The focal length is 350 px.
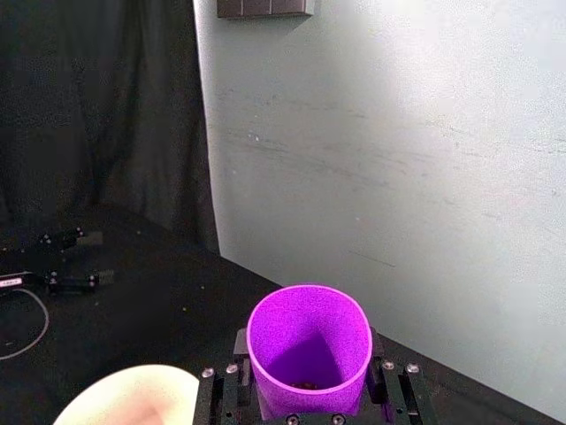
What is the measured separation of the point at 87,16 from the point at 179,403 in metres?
0.844

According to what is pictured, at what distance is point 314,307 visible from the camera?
15.9 centimetres

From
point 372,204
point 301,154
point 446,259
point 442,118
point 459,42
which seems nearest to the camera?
point 459,42

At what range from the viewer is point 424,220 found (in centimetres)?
73.7

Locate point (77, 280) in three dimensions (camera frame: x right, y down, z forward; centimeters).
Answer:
(-25.6, 8.4, 43.1)

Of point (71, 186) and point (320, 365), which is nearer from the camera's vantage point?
point (320, 365)

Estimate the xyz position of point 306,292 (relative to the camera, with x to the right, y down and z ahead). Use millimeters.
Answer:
(11, 36, 157)

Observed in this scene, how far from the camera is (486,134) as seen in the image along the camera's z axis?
62.4cm

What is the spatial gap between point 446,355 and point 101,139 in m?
0.999

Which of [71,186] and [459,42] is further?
[71,186]

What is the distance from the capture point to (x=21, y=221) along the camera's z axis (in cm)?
83.6

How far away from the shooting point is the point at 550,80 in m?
0.550

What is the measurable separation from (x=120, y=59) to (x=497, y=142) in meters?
0.856

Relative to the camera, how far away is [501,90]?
1.944ft

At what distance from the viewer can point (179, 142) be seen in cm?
98.1

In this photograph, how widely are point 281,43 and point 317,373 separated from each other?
817 millimetres

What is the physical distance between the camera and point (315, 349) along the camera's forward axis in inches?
6.53

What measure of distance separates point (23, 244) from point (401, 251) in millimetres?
824

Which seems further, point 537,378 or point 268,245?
point 268,245

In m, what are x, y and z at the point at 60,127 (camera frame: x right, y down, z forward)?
(-0.530, -0.203, 0.825)

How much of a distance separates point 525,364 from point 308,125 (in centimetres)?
69.1

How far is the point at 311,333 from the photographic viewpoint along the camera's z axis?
0.164 meters

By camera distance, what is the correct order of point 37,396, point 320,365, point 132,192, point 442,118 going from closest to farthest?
1. point 320,365
2. point 37,396
3. point 442,118
4. point 132,192
